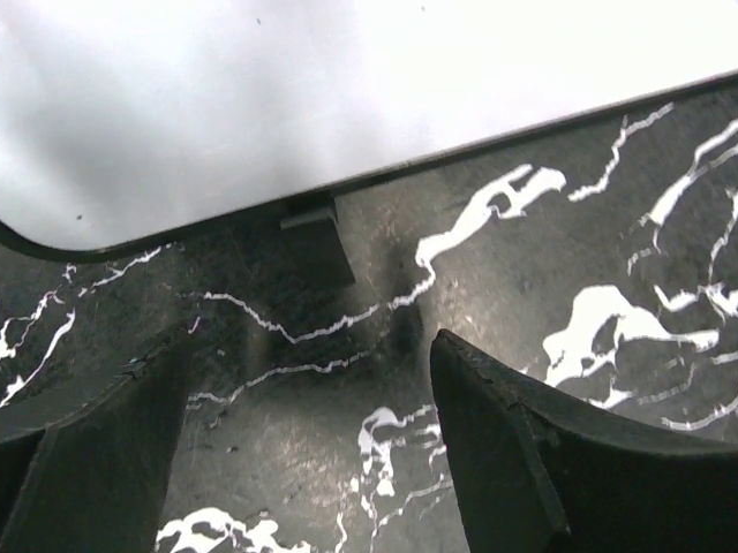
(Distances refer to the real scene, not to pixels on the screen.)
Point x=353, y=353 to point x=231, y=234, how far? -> ~0.055 m
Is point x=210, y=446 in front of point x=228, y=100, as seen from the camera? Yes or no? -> No
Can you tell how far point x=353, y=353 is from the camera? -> ~0.162 m
